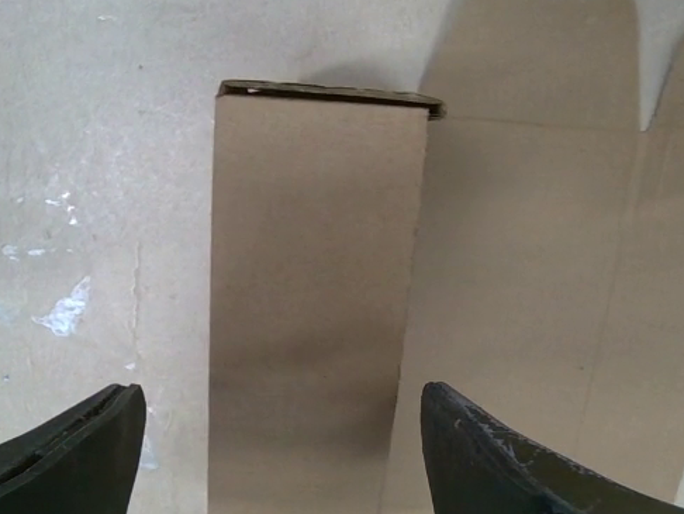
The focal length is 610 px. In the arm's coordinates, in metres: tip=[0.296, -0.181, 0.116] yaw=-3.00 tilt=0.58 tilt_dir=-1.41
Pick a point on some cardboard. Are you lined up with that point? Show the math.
Cardboard: at (317, 179)
Going straight down, the gripper lands at: (281, 384)
Offset right in the image ≈ 0.008 m
Offset up in the image ≈ 0.052 m
Image right, in the arm's axes = (cos(yaw), sin(yaw)) = (cos(-3.00), sin(-3.00)) = (-0.990, -0.141)
Image up, in the arm's axes = (-sin(yaw), cos(yaw)) = (0.141, -0.990)
Move = offset right * image right + offset up * image up = 0.008 * (-0.990, -0.141) + 0.052 * (0.141, -0.990) = (-0.001, -0.053) m
Target = tip + move = (0.296, -0.181) + (-0.001, -0.053) = (0.295, -0.234) m
Length of the move = sqrt((-0.001)^2 + (-0.053)^2) = 0.053 m
Lined up (within 0.02 m)? 0.053 >= 0.02, so no
